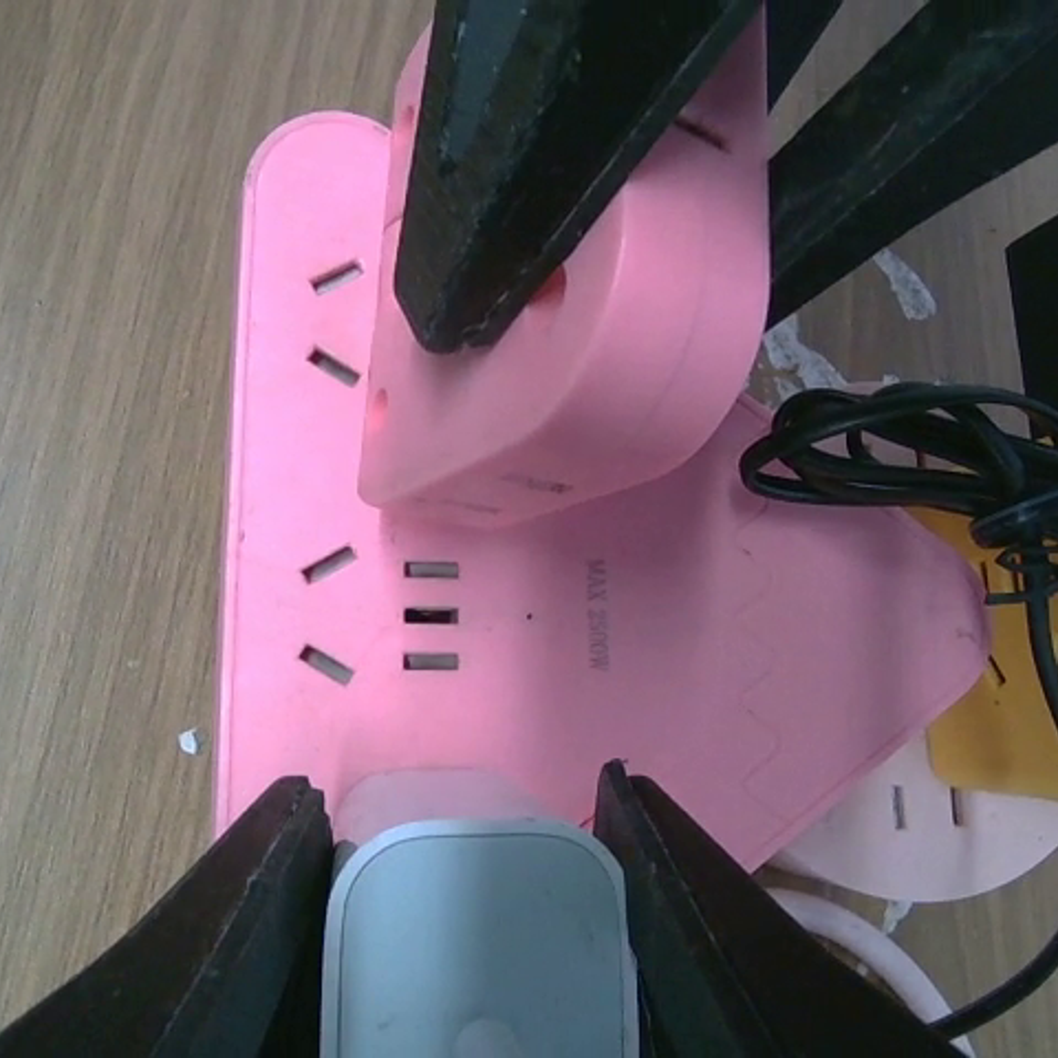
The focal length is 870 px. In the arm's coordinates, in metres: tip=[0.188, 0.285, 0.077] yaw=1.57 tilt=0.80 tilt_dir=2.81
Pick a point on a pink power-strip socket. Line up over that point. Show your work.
Pink power-strip socket: at (679, 640)
Going straight down, the gripper lands at: (466, 828)
Offset right in the picture: about 0.036 m
Offset up in the picture: about 0.025 m
Picture right, in the arm's axes = (cos(yaw), sin(yaw)) = (cos(1.57), sin(1.57)) = (0.001, 1.000)
Picture up, in the arm's axes = (-sin(yaw), cos(yaw)) = (-1.000, 0.001)
Move = offset right * picture right + offset up * picture up = 0.036 * (0.001, 1.000) + 0.025 * (-1.000, 0.001) = (-0.025, 0.036) m
Target = tip + move = (0.188, 0.285) + (-0.025, 0.036) = (0.163, 0.321) m
Distance to move = sqrt((-0.025)^2 + 0.036^2) = 0.044 m
Lined up to begin with (within 0.02 m)? 0.044 >= 0.02, so no
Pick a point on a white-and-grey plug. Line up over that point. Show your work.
White-and-grey plug: at (470, 948)
Going straight down, the gripper lands at: (466, 828)
Offset right in the picture: about -0.007 m
Offset up in the picture: about -0.008 m
Picture right, in the arm's axes = (cos(yaw), sin(yaw)) = (cos(1.57), sin(1.57)) = (0.001, 1.000)
Picture up, in the arm's axes = (-sin(yaw), cos(yaw)) = (-1.000, 0.001)
Move = offset right * picture right + offset up * picture up = -0.007 * (0.001, 1.000) + (-0.008) * (-1.000, 0.001) = (0.008, -0.007) m
Target = tip + move = (0.188, 0.285) + (0.008, -0.007) = (0.196, 0.278) m
Distance to move = sqrt(0.008^2 + (-0.007)^2) = 0.011 m
Lined up to begin with (within 0.02 m)? 0.011 < 0.02, so yes
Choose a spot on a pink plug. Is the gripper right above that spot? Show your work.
Pink plug: at (602, 375)
Going straight down, the gripper lands at: (466, 828)
Offset right in the picture: about -0.002 m
Offset up in the picture: about 0.036 m
Picture right, in the arm's axes = (cos(yaw), sin(yaw)) = (cos(1.57), sin(1.57)) = (0.001, 1.000)
Picture up, in the arm's axes = (-sin(yaw), cos(yaw)) = (-1.000, 0.001)
Move = offset right * picture right + offset up * picture up = -0.002 * (0.001, 1.000) + 0.036 * (-1.000, 0.001) = (-0.036, -0.002) m
Target = tip + move = (0.188, 0.285) + (-0.036, -0.002) = (0.152, 0.283) m
Distance to move = sqrt((-0.036)^2 + (-0.002)^2) = 0.036 m
Lined up (within 0.02 m)? 0.036 >= 0.02, so no
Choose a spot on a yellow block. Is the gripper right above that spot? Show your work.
Yellow block: at (997, 732)
Going straight down, the gripper lands at: (466, 828)
Offset right in the picture: about 0.098 m
Offset up in the picture: about 0.013 m
Picture right, in the arm's axes = (cos(yaw), sin(yaw)) = (cos(1.57), sin(1.57)) = (0.001, 1.000)
Picture up, in the arm's axes = (-sin(yaw), cos(yaw)) = (-1.000, 0.001)
Move = offset right * picture right + offset up * picture up = 0.098 * (0.001, 1.000) + 0.013 * (-1.000, 0.001) = (-0.013, 0.098) m
Target = tip + move = (0.188, 0.285) + (-0.013, 0.098) = (0.175, 0.383) m
Distance to move = sqrt((-0.013)^2 + 0.098^2) = 0.099 m
Lined up (within 0.02 m)? 0.099 >= 0.02, so no
